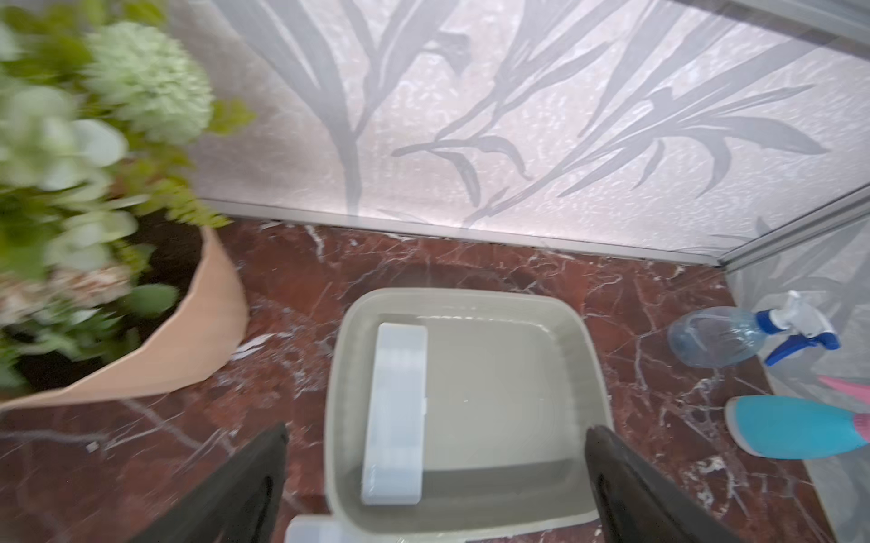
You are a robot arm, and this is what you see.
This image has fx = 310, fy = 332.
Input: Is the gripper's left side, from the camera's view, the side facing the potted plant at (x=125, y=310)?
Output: yes
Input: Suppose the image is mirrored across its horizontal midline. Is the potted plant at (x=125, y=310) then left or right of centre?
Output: left
